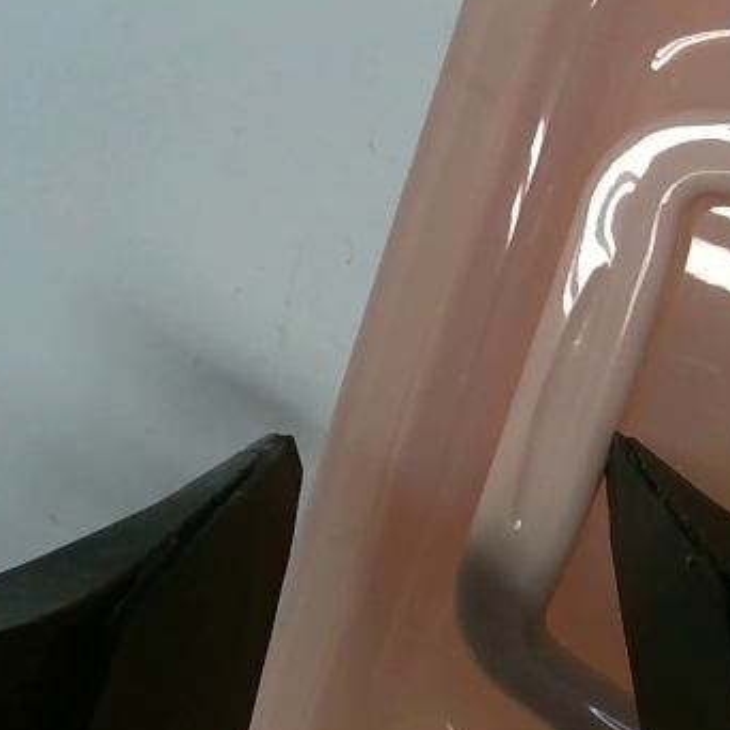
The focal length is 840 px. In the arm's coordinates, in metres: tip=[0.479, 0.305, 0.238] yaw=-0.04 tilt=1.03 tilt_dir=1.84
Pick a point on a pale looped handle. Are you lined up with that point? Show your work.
Pale looped handle: at (541, 459)
Where the gripper would land if lowered straight down: (713, 440)
Error right in the image ≈ 0.015 m, after correcting for the viewing angle (in raw pixels, the point is left of the landing spot)
Error up in the image ≈ 0.000 m
Image right, in the arm's axes = (cos(yaw), sin(yaw)) = (cos(-0.04), sin(-0.04)) = (0.999, -0.040)
Image up, in the arm's axes = (-sin(yaw), cos(yaw)) = (0.040, 0.999)
Move = error right × image right + error up × image up = 0.015 × (0.999, -0.040) + 0.000 × (0.040, 0.999) = (0.015, -0.001) m
Target = tip + move = (0.479, 0.305) + (0.015, -0.001) = (0.494, 0.304) m
Length of the move = √(0.015² + (-0.001)²) = 0.015 m
Lined up (within 0.02 m)? 0.015 < 0.02, so yes
